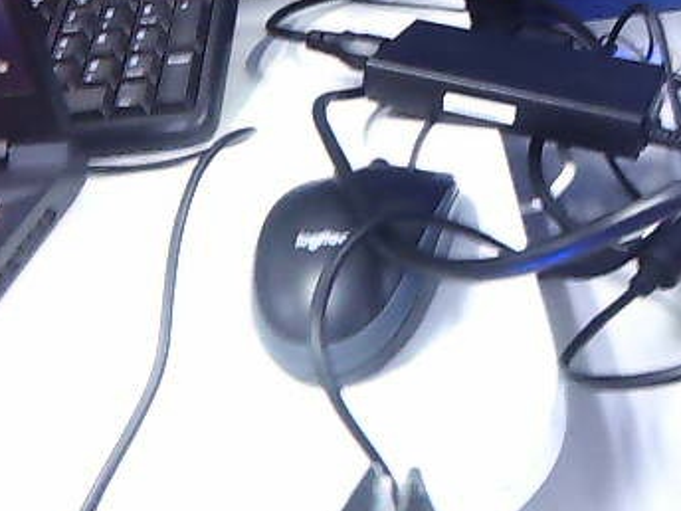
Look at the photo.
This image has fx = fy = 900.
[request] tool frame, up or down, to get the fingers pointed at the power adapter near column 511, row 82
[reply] Down
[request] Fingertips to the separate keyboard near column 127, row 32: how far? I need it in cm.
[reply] Approximately 40.1 cm
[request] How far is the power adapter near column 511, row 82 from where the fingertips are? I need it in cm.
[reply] Approximately 30.7 cm
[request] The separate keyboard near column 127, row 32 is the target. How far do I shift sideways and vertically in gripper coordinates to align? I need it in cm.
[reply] Left by 17.2 cm, then down by 11.4 cm
